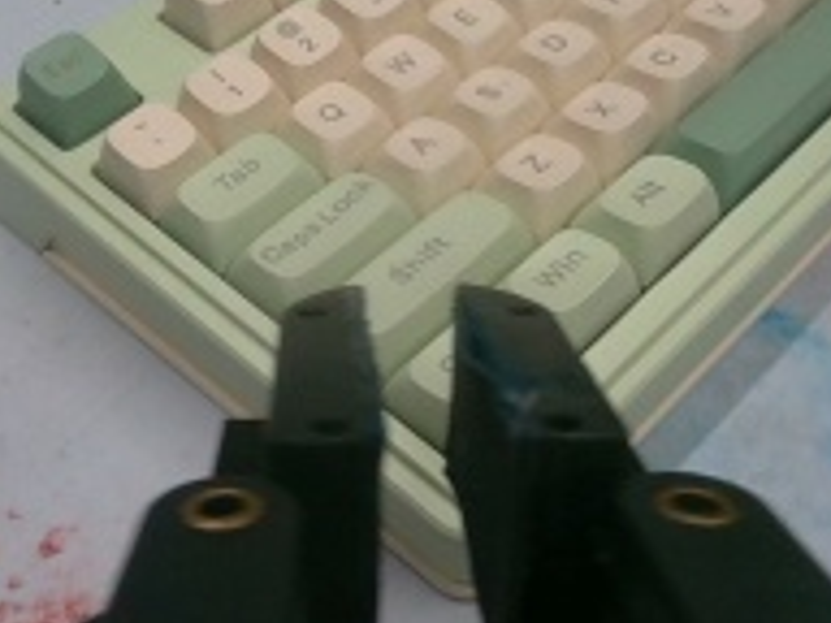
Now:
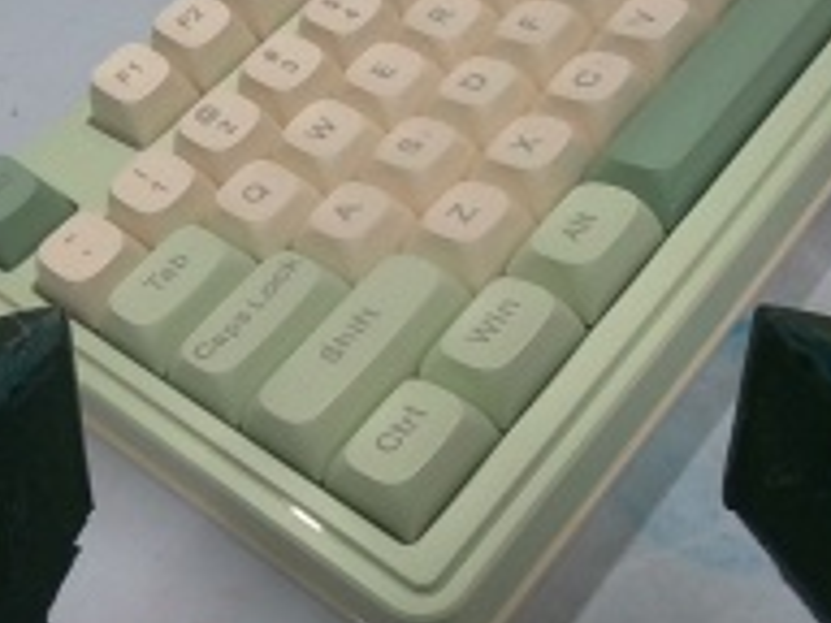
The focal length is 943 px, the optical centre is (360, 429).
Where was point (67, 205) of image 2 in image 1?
[133, 95]
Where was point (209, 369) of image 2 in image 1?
[277, 273]
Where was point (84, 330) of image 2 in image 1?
[142, 218]
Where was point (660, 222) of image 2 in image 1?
[719, 202]
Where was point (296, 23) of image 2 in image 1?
out of view
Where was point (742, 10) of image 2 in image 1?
[813, 19]
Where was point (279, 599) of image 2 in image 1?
hidden
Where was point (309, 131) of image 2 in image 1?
[389, 63]
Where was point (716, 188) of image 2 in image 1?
[773, 179]
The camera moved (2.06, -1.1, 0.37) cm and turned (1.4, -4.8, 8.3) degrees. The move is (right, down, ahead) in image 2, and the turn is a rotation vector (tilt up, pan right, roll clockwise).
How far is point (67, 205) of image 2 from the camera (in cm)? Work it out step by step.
In image 1: (133, 95)
Lens distortion: small
Corrected for the turn = (133, 95) rotated by (-1.4, 4.8, -8.3) degrees = (174, 156)
Shift in x = 174 − 67 = 107 px
Pixels from centre = 174 − 360 = -186 px
Depth = (focal length × move right − pixels from centre × move ahead) / shift = (943 × 2.06 − (-186) × 0.37) / 107 = (1942.58 − (-68.82)) / 107 = 2011.4 / 107 = 18.8 cm
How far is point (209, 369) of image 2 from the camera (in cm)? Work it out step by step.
In image 1: (277, 273)
Lens distortion: small
Corrected for the turn = (277, 273) rotated by (-1.4, 4.8, -8.3) degrees = (336, 305)
Shift in x = 336 − 209 = 127 px
Pixels from centre = 336 − 360 = -24 px
Depth = (focal length × move right − pixels from centre × move ahead) / shift = (943 × 2.06 − (-24) × 0.37) / 127 = (1942.58 − (-8.88)) / 127 = 1951.46 / 127 = 15.4 cm
